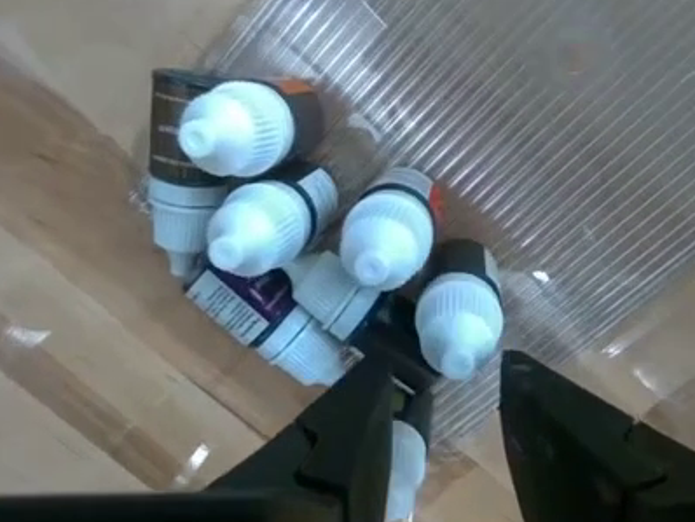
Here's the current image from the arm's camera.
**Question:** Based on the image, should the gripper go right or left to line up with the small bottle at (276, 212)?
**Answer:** left

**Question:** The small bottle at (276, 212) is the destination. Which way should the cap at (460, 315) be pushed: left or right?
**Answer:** left

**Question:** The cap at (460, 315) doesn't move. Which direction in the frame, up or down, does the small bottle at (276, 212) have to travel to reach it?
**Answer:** down

